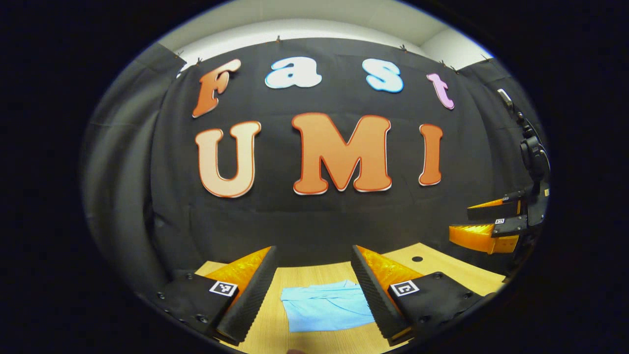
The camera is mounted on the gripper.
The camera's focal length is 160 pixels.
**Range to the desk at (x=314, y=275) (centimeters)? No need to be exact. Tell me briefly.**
Maybe 52 centimetres.

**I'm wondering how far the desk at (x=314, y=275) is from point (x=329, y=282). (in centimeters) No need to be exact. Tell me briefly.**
Around 8 centimetres, point to point.

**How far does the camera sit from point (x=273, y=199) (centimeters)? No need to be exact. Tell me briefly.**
I'd estimate 55 centimetres.

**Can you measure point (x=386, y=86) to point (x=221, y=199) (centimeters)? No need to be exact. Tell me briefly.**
Approximately 91 centimetres.

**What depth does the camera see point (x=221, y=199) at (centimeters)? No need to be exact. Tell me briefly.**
Roughly 54 centimetres from the viewpoint.

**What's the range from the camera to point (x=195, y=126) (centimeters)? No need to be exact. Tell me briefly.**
About 53 centimetres.

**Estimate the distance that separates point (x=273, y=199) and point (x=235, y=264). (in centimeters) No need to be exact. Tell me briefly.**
It comes to 47 centimetres.

